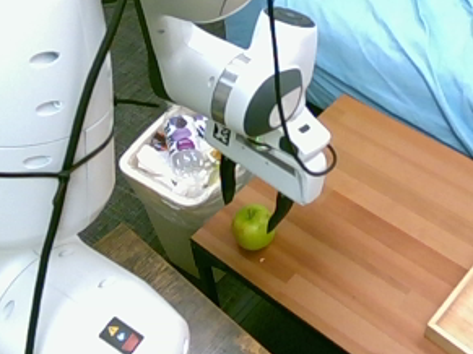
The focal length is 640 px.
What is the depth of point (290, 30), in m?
0.79
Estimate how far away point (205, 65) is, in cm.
76.9
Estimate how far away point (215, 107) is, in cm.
77.2
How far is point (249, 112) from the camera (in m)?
0.75
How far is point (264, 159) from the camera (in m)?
0.93
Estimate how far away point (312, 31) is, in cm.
82.2
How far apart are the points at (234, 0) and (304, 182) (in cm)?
36.8
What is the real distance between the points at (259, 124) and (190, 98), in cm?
9.2
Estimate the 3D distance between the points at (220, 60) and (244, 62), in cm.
3.0
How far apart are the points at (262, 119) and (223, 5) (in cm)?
21.1
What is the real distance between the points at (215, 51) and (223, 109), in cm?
7.3
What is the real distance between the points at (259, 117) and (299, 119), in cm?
14.1
